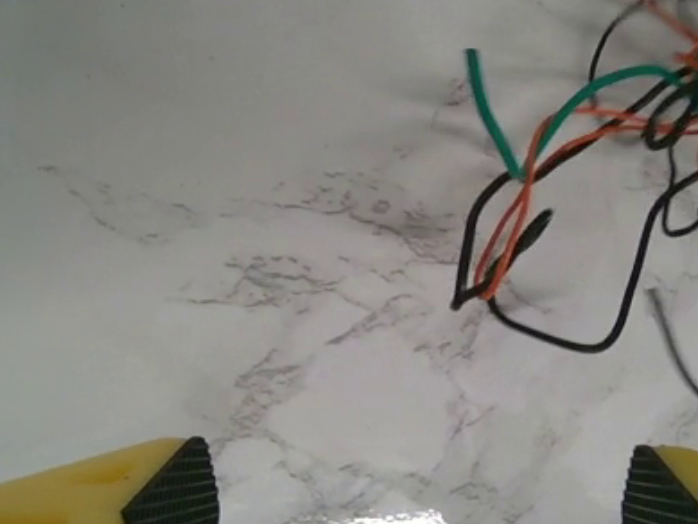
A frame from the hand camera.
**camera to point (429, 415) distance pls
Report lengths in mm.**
I'd say 212 mm.

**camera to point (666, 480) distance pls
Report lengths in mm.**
I'd say 77 mm.

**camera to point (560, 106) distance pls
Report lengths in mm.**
I'd say 226 mm.

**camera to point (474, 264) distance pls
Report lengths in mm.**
I'd say 216 mm.

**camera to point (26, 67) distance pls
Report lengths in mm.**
I'd say 162 mm.

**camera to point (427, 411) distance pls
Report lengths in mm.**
I'd say 212 mm.

